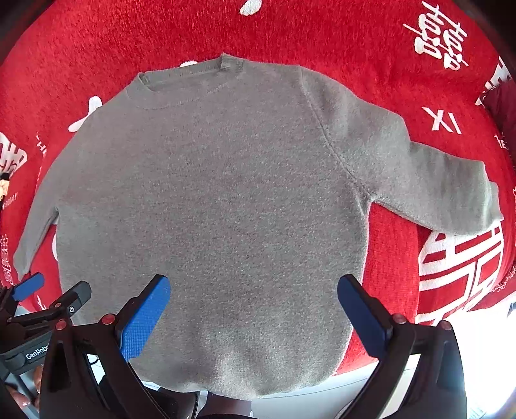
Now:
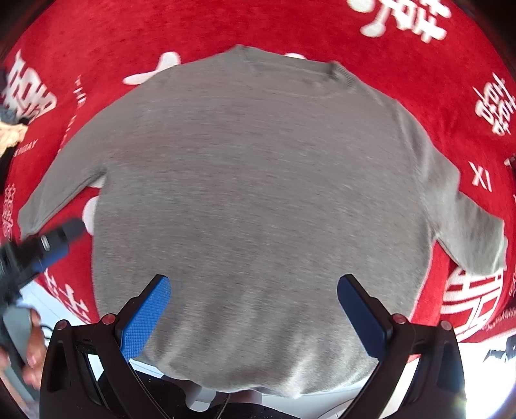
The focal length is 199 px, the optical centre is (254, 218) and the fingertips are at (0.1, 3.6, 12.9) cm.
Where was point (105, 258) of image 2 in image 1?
[69, 280]
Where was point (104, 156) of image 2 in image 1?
[57, 197]
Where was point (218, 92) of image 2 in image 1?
[122, 123]
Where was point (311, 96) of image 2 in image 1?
[198, 97]
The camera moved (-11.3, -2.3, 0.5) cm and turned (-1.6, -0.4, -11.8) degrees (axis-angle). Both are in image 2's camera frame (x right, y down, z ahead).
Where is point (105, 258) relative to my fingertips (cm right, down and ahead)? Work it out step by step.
Same point in image 1: (69, 280)
Lens distortion: too large to triangulate
Estimated depth: about 18.8 cm
Right of the camera: about -18.1 cm
Down from the camera: about 4.9 cm
From the fingertips = (right, down, depth) - fingertips = (-18.1, 4.9, 18.8) - (0.1, 3.6, 12.9) = (-18.2, 1.3, 5.9) cm
Between the fingers? no
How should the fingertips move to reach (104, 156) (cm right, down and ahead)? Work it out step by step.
Same point in image 1: (57, 197)
Lens distortion: too large to triangulate
Estimated depth: about 20.4 cm
Right of the camera: about -20.3 cm
Down from the camera: about -8.4 cm
From the fingertips = (right, down, depth) - fingertips = (-20.3, -8.4, 20.4) - (0.1, 3.6, 12.9) = (-20.4, -12.0, 7.5) cm
Between the fingers? no
